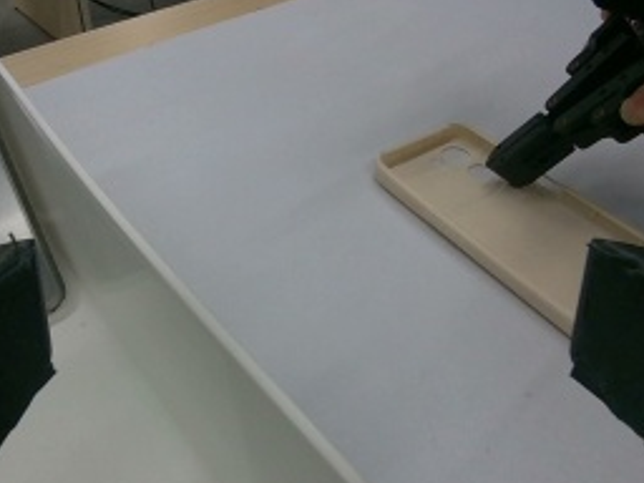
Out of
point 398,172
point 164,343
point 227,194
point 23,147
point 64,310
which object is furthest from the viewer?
point 398,172

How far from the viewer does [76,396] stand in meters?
0.210

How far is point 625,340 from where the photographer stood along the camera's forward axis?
0.085m

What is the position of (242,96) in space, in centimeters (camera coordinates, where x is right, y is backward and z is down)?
(-5.7, -38.4, -10.4)

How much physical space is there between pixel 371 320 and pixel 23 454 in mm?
153

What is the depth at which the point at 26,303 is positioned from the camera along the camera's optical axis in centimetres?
8.0

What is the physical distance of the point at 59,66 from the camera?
426 mm

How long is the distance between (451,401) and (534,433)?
33 millimetres

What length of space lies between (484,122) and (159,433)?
0.975ft

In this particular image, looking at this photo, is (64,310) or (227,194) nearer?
(64,310)

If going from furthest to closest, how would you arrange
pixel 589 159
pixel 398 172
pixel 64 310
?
pixel 589 159 → pixel 398 172 → pixel 64 310

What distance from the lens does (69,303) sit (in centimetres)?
23.7

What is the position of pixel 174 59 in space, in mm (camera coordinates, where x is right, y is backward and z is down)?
(-115, -413, -143)

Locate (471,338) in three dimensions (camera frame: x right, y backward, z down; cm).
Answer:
(6.7, -25.8, 4.4)

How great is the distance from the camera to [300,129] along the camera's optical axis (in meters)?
0.361

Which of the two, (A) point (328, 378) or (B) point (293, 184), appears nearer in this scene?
(A) point (328, 378)

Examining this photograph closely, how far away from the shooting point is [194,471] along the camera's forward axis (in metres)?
0.197

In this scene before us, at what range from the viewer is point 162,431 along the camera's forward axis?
20.5cm

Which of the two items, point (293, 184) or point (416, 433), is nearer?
point (416, 433)

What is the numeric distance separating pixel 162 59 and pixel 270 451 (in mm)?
356

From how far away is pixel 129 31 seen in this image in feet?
1.555

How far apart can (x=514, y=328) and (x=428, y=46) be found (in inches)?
11.06

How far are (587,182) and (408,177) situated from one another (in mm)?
110
